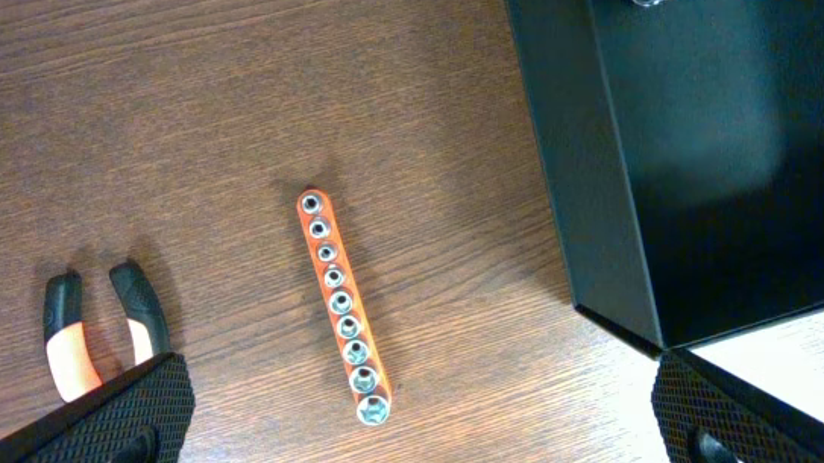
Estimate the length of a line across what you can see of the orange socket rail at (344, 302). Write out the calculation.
Actual size ~ 12.0 cm
Endpoints: (311, 190), (380, 423)
Apparent size = sqrt((380 - 311)**2 + (423 - 190)**2) = 243 px
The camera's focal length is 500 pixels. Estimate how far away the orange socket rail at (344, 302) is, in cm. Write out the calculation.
Distance = focal length * actual size / apparent size = 500 * 12.0 / 243 = 24.7 cm
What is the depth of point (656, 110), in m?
0.27
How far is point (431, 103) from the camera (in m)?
0.26
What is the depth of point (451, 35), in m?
0.26
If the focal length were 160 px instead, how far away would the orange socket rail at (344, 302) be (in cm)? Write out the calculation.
Distance = focal length * actual size / apparent size = 160 * 12.0 / 243 = 7.9 cm
